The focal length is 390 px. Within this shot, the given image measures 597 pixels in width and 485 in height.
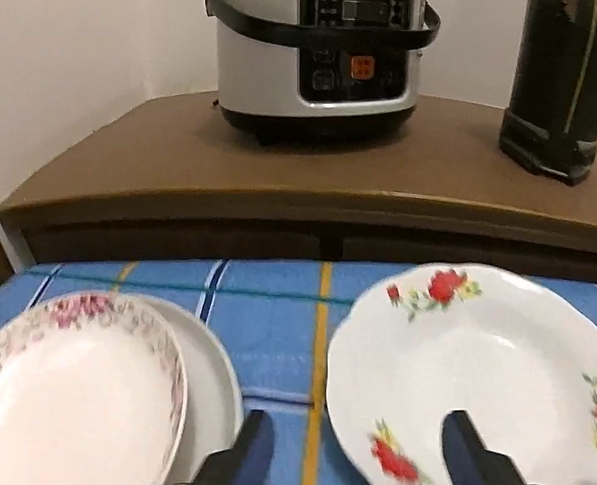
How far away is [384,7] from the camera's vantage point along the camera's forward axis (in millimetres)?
287

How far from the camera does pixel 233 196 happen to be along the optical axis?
0.30 meters

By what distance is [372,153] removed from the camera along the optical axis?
1.155 feet

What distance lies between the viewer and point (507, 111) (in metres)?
0.37

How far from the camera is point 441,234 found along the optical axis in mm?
298

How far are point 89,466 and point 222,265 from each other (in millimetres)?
172

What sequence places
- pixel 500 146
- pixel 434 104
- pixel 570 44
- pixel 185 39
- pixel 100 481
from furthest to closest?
pixel 185 39 → pixel 434 104 → pixel 500 146 → pixel 570 44 → pixel 100 481

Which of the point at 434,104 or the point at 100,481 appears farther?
the point at 434,104

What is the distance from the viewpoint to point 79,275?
0.29 metres

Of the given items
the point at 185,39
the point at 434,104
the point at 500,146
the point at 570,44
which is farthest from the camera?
the point at 185,39

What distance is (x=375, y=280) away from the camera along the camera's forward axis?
0.27 metres

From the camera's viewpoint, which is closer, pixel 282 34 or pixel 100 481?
pixel 100 481

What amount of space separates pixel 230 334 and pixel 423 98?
1.664 feet

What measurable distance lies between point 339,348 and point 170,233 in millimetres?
207

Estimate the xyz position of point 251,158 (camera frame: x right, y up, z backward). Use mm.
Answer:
(-44, 78, -350)

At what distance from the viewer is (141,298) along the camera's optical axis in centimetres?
25.1

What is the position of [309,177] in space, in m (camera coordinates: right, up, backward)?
(0.008, 0.053, -0.310)

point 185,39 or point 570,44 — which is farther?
point 185,39

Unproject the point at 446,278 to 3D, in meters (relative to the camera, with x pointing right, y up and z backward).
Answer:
(0.093, -0.021, -0.231)

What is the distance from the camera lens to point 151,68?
2.055 feet

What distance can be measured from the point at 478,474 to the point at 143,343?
19.0 centimetres

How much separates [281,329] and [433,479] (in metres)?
0.12

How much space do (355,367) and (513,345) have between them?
107mm
